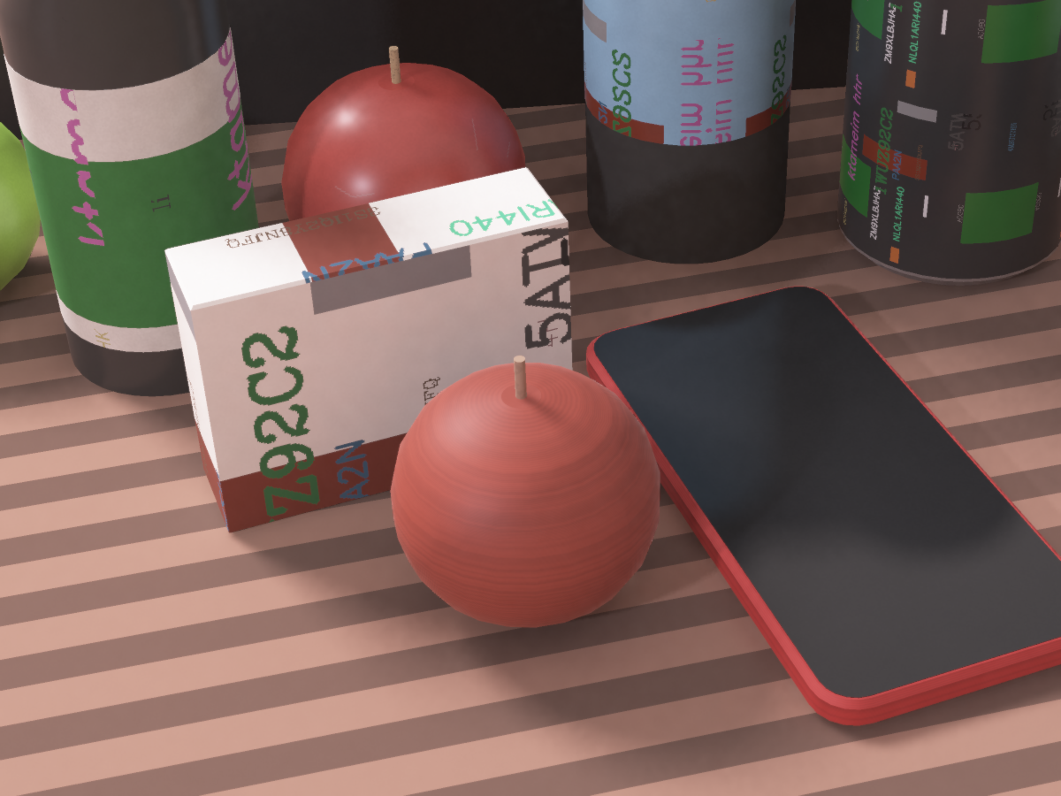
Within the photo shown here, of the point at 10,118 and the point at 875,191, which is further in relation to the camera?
the point at 10,118

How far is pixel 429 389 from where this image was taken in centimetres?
48.3

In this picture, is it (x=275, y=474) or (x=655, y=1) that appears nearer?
(x=275, y=474)

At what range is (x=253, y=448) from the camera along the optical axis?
1.553 feet

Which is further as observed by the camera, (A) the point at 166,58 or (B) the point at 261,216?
(B) the point at 261,216

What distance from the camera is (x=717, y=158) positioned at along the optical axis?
1.817 ft

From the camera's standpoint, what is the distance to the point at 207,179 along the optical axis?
502 mm

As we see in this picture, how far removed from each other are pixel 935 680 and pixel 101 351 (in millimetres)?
239

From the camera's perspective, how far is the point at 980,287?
560 millimetres

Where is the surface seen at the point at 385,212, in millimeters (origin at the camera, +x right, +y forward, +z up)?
(-35, 474, 45)

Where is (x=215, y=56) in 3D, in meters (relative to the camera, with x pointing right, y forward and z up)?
(-0.079, 0.489, 0.085)

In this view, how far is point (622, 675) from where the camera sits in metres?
0.443

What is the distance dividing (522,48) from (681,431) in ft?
0.625

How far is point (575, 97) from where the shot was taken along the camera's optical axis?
25.66 inches

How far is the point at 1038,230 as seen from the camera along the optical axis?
552 millimetres

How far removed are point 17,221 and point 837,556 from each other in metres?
0.249

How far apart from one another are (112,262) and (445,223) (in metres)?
0.096
